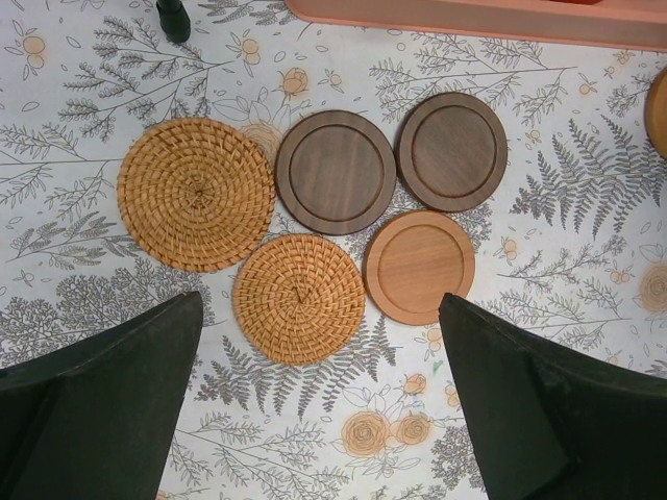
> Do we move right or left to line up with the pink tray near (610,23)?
right
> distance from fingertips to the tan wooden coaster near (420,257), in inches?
~7.2 in
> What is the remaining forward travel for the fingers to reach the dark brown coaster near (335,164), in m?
~0.157 m
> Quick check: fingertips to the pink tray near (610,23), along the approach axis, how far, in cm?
~23.3 cm
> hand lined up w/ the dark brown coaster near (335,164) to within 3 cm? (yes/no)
no
